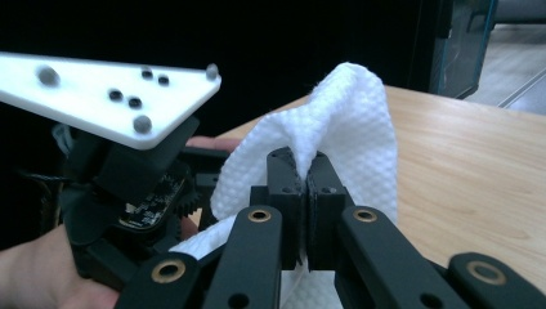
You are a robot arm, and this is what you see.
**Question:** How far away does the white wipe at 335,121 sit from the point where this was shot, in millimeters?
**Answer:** About 99 mm.

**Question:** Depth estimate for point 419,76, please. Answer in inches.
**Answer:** About 52.3 in.

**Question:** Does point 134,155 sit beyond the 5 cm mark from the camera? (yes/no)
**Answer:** Yes.

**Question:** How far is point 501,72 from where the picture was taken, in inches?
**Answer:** About 80.0 in.

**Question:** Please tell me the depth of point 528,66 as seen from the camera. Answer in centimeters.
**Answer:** About 206.1 cm.

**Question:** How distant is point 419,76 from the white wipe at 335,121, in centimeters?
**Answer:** About 144.9 cm.

